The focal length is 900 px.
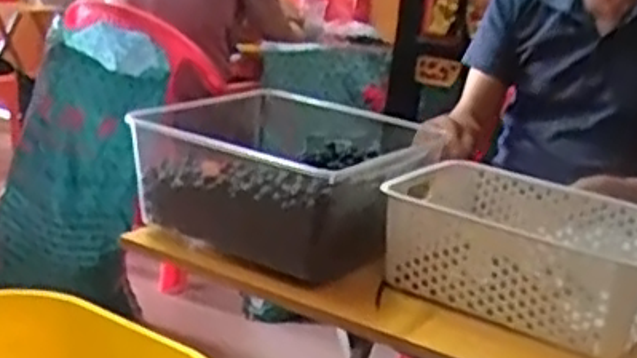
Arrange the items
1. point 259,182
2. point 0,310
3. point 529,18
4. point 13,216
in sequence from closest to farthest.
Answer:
point 0,310 → point 259,182 → point 529,18 → point 13,216

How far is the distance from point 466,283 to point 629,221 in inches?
8.20

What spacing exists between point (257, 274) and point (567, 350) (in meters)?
0.341

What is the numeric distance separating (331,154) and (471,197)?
203 millimetres

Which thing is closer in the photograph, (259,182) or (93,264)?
(259,182)

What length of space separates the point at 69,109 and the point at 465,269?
3.052 feet

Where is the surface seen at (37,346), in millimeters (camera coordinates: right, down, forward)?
(-198, 117, 639)

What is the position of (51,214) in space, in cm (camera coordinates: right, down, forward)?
(-49.2, 6.6, 167.7)

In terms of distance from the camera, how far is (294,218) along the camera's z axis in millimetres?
987

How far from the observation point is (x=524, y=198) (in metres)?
1.101

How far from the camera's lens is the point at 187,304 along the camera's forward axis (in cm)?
193.3

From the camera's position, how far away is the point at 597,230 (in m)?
1.039

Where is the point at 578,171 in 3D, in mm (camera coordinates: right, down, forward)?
(484, -13, 1666)

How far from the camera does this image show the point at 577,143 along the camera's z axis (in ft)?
5.274

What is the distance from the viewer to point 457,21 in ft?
6.344

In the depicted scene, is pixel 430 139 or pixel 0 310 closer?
pixel 0 310

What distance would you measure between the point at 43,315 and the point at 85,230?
3.572 feet

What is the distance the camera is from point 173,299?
6.369 feet

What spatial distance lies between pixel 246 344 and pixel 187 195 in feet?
3.174

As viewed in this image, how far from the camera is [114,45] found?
190.4 cm

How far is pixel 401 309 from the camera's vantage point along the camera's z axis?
972mm

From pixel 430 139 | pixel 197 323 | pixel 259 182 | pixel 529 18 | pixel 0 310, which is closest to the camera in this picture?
pixel 0 310

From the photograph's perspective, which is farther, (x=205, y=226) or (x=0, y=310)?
(x=205, y=226)
